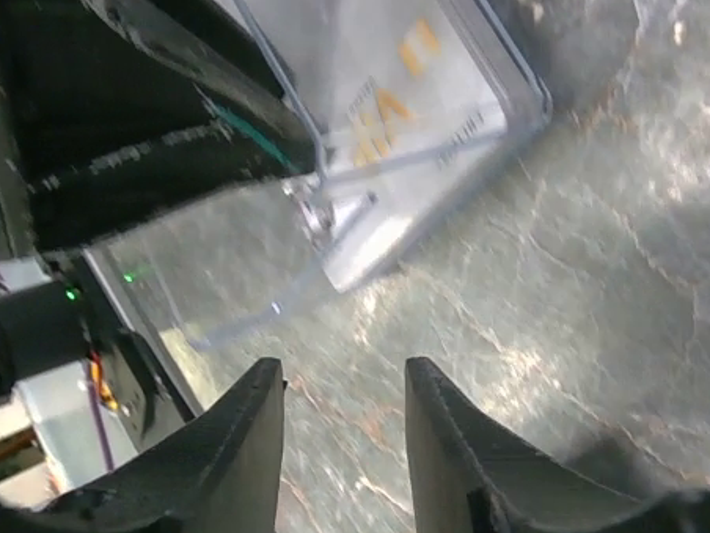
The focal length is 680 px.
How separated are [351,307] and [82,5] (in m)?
0.130

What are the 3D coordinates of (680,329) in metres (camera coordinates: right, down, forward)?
(0.067, 0.013, 0.138)

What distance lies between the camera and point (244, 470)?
0.291 feet

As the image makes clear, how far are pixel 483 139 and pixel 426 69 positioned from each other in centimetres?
2.4

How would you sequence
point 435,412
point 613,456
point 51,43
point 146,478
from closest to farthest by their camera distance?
point 146,478, point 435,412, point 51,43, point 613,456

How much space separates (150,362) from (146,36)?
0.337 metres

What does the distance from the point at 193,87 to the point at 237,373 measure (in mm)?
197

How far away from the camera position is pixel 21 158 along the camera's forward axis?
14.1 cm

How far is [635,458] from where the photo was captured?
0.155m

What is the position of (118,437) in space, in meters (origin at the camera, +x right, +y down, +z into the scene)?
(-0.189, 0.137, 0.534)

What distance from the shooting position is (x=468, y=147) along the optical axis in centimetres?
16.0

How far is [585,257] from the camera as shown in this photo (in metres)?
0.152

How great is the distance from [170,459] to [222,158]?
0.101 metres

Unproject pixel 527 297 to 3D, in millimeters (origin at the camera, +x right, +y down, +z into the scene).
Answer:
(43, 8, 168)

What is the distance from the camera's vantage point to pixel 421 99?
0.169 meters

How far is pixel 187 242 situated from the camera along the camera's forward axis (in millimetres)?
331

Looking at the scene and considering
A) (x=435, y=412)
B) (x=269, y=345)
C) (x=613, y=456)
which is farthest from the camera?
(x=269, y=345)

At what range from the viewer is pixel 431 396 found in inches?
4.48

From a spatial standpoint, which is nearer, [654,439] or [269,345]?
[654,439]

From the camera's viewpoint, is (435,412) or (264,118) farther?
(264,118)

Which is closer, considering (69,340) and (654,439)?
(654,439)

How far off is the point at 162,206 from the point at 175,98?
3.0cm

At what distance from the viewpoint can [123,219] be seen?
168 mm
